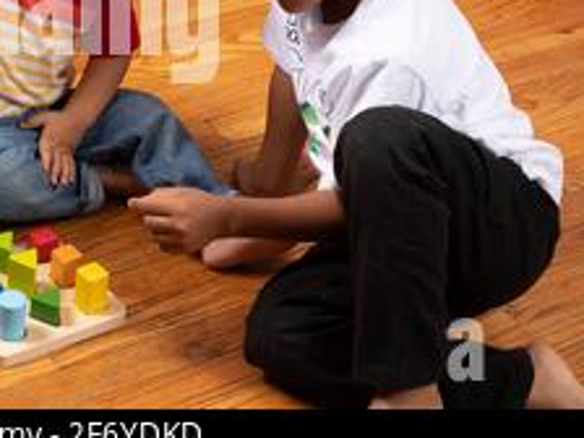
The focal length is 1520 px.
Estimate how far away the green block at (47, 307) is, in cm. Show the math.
Endpoints: (48, 284), (48, 324)
Real span: about 4.4 cm
Span in pixels = 324 - 284 = 40 px
Depth = focal length * real span / span in pixels = 1520 * 4.4 / 40 = 167.2 cm
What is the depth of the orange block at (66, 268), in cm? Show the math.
Endpoints: (66, 243), (66, 288)
Real span: about 5.1 cm
Span in pixels = 288 - 243 = 45 px
Depth = focal length * real span / span in pixels = 1520 * 5.1 / 45 = 172.3 cm
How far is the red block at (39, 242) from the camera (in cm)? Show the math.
Endpoints: (23, 241), (60, 241)
Real span: about 4.3 cm
Span in pixels = 60 - 23 = 37 px
Depth = focal length * real span / span in pixels = 1520 * 4.3 / 37 = 176.6 cm
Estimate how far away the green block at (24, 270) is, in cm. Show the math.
Endpoints: (31, 249), (27, 295)
Real span: about 5.1 cm
Span in pixels = sqrt((31 - 27)^2 + (295 - 249)^2) = 46 px
Depth = focal length * real span / span in pixels = 1520 * 5.1 / 46 = 168.5 cm
